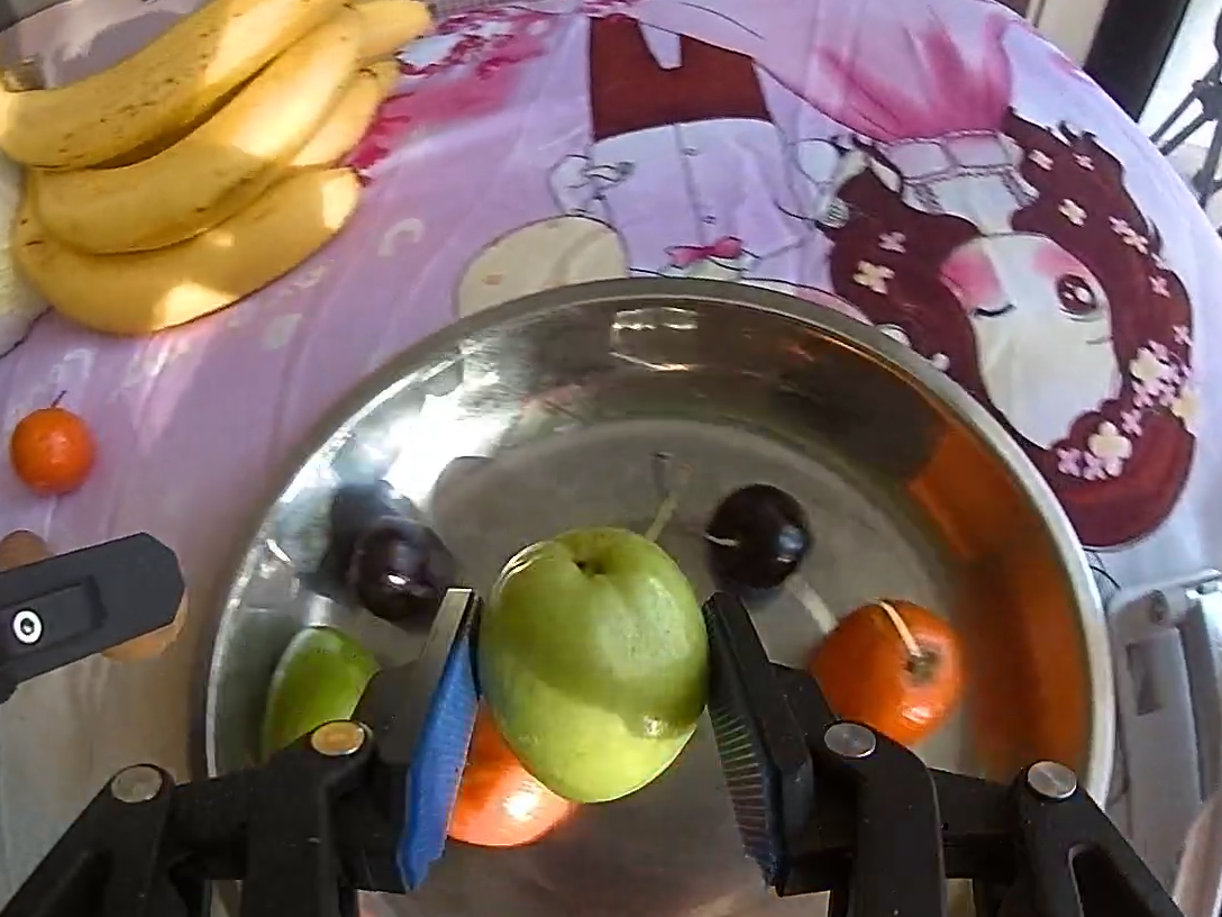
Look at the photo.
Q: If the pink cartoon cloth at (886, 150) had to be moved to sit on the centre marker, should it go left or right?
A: Left
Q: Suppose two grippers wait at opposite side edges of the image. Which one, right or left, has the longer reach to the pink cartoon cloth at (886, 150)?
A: Left
